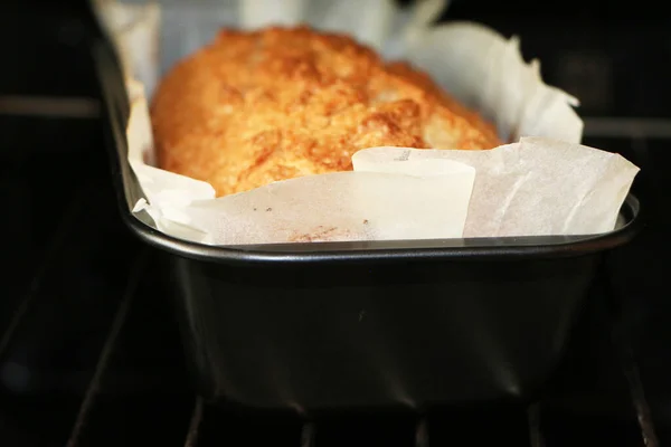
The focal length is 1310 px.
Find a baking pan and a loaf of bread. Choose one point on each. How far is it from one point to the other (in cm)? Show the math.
Baking pan: at (368, 306), depth: about 32.6 cm
Loaf of bread: at (295, 107), depth: about 37.5 cm
Difference across the image: about 5.7 cm
Depth difference = 37.5 - 32.6 = 4.9 cm
Total distance = sqrt(difference across the image^2 + depth difference^2) = sqrt(5.7^2 + 4.9^2) = 7.5 cm
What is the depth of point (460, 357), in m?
0.338
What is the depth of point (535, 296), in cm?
32.9
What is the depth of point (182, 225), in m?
0.334
